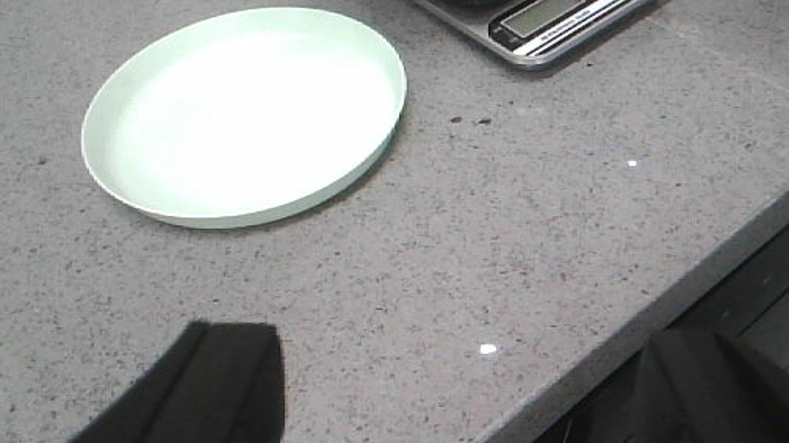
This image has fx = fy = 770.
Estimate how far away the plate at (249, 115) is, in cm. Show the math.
Physical size ≈ 17.9 cm
Edge pixels: (85, 158), (404, 78)
Apparent size = √((404 - 85)² + (158 - 78)²) = 329 px
Distance from the camera = focal length × physical size / apparent size = 770 × 17.9 / 329 = 41.9 cm
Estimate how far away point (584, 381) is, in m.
0.346
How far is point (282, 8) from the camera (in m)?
0.502
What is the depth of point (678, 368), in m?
0.100
